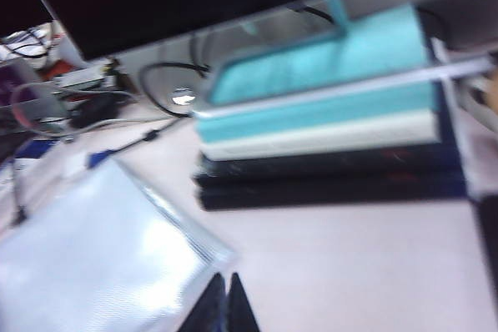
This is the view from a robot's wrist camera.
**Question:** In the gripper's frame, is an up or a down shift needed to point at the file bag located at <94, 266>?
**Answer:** down

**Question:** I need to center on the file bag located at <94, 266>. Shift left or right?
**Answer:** left

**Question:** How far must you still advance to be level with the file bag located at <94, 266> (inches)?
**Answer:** 9.2

